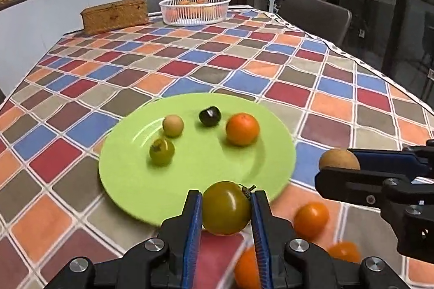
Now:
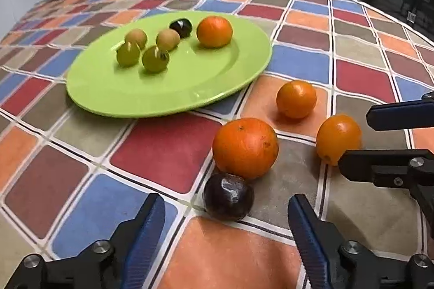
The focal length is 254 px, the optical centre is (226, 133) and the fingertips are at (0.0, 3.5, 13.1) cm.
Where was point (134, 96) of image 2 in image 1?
[164, 201]
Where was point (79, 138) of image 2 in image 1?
[113, 227]
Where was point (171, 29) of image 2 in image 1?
[201, 119]
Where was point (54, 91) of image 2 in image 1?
[85, 164]
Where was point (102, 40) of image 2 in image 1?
[134, 115]
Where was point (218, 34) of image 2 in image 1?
[246, 134]
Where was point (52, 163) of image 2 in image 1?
[88, 249]
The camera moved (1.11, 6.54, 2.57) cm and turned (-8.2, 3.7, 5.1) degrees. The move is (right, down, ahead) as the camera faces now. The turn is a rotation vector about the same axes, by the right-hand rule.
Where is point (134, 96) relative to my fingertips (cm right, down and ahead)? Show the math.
In image 1: (164, 201)
Lens distortion: small
Without the rotation = (164, 201) rotated by (8.2, -3.7, -5.1) degrees = (153, 170)
Disparity in y = 170 - 96 = 74 px
Pixels from centre = 170 - 133 = 37 px
Depth = (focal length · move down - pixels from centre · move ahead) / disparity = (254 · 6.54 - 37 · 2.57) / 74 = (1661.16 - 95.09) / 74 = 1566.07 / 74 = 21.2 cm
Right of the camera ≈ -8.0 cm
Down from the camera ≈ -3.2 cm
Offset = (right, down, depth) - fingertips = (-8.0, -3.2, 21.2) - (0.0, 3.5, 13.1) = (-8.0, -6.7, 8.1) cm
Is that point where the fingertips would close? no
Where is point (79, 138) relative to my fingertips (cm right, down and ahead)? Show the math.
In image 1: (113, 227)
Lens distortion: too large to triangulate
Estimated depth ≈ 19.0 cm
Right of the camera ≈ -12.5 cm
Down from the camera ≈ 0.4 cm
Offset = (right, down, depth) - fingertips = (-12.5, 0.4, 19.0) - (0.0, 3.5, 13.1) = (-12.5, -3.1, 5.9) cm
Is that point where the fingertips would close? no
